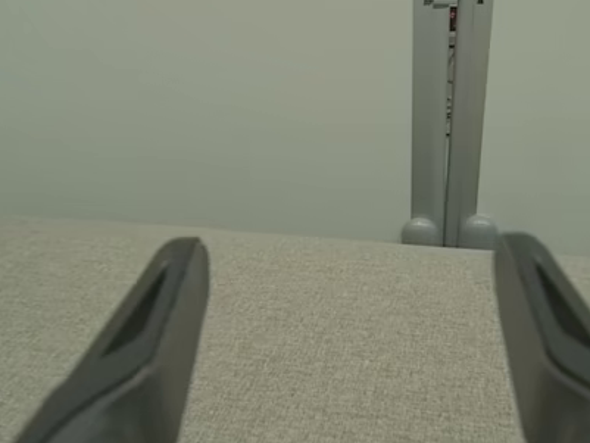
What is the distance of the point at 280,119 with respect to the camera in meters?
0.695

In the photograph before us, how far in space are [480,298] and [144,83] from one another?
43.5cm

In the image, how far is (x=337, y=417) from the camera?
0.978ft

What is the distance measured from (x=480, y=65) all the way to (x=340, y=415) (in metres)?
0.440

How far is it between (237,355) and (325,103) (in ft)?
1.276

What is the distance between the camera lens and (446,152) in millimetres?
688

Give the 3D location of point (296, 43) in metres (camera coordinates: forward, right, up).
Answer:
(0.660, 0.002, 0.163)

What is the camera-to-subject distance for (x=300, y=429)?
293 millimetres

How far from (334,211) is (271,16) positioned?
0.202 meters

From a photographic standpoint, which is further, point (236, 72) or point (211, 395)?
point (236, 72)

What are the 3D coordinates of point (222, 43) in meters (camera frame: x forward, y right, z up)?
(0.671, -0.066, 0.165)

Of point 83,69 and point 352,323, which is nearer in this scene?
point 352,323

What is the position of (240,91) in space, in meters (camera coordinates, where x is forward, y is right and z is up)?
(0.689, -0.051, 0.123)

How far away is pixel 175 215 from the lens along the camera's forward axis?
0.762m

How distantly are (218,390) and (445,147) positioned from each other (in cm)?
43.3

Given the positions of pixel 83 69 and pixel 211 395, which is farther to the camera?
pixel 83 69

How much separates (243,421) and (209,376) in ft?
0.113

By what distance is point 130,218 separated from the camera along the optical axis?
2.527 feet

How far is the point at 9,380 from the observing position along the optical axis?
1.077 feet

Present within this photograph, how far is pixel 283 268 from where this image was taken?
1.355 ft

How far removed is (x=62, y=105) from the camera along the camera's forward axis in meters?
0.724
